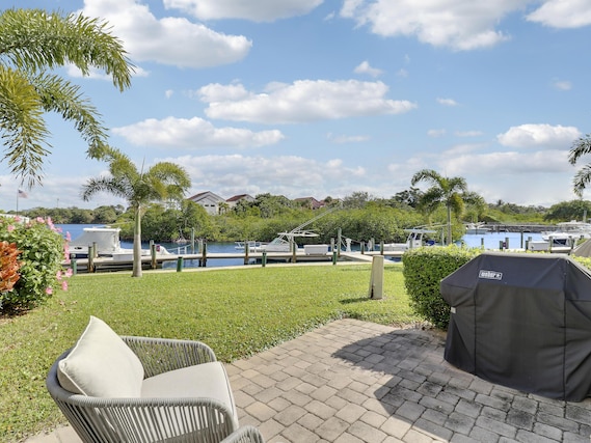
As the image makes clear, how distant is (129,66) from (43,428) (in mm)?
5099

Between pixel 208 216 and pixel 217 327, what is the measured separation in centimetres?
3645

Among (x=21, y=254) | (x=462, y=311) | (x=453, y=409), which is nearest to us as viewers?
(x=453, y=409)

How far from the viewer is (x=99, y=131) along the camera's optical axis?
6577 mm

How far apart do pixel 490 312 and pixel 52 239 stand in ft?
20.8

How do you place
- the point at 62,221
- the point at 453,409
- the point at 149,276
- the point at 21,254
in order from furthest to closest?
1. the point at 62,221
2. the point at 149,276
3. the point at 21,254
4. the point at 453,409

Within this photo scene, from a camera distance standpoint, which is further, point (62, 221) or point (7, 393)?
point (62, 221)

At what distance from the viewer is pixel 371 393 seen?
10.3 ft

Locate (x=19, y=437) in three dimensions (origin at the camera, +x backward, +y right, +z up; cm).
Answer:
(-241, -195, -152)

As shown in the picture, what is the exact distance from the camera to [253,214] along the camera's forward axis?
1846 inches

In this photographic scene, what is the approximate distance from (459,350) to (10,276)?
5.72m

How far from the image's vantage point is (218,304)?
647 centimetres

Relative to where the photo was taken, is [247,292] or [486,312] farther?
[247,292]

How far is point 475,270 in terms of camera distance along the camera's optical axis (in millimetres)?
3571

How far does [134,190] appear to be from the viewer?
11670 millimetres

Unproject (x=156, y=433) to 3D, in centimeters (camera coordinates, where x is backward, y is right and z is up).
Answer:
(-173, -70, -107)

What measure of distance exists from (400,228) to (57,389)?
3715 centimetres

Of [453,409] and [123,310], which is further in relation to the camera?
[123,310]

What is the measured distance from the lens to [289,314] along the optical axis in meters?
5.63

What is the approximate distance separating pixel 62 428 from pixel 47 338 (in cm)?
221

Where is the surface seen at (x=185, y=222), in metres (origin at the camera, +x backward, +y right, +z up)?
(-38.81, -12.45, -0.13)

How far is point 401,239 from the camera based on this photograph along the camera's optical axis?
118 ft

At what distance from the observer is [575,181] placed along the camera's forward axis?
12.2 m
